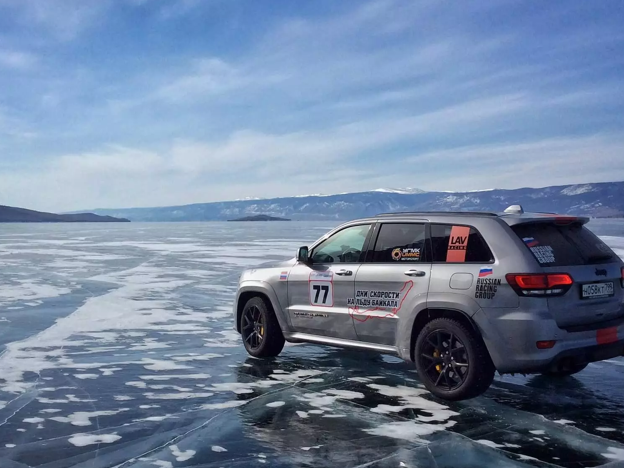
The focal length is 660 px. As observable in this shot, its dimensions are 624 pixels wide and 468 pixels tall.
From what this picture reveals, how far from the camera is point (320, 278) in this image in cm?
746

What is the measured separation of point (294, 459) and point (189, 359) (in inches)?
147

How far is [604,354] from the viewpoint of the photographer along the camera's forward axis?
19.7 ft

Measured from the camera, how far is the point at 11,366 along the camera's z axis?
7699 millimetres

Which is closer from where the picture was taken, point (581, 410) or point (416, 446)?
point (416, 446)

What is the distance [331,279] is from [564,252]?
8.06 feet

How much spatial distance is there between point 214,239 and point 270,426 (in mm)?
46159

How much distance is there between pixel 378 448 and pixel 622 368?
4.10m

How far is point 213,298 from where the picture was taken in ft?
45.2

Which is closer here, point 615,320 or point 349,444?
point 349,444

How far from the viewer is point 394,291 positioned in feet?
21.6

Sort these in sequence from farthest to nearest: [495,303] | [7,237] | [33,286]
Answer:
[7,237] → [33,286] → [495,303]

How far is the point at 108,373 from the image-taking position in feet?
24.4

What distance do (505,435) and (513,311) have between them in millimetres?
1037

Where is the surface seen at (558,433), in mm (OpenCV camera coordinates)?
(1984, 1611, 5380)

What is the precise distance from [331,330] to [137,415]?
2312 mm

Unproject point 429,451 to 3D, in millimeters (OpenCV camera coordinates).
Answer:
(872, 1623, 4943)

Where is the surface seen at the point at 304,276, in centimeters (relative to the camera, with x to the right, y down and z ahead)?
(-9, 49, 767)

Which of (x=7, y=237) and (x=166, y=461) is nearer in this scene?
(x=166, y=461)

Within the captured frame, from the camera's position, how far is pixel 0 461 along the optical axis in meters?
4.73

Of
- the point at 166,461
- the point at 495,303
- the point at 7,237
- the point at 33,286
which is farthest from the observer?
the point at 7,237

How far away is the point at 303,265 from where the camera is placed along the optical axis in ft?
25.6

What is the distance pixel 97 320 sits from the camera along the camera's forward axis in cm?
1107
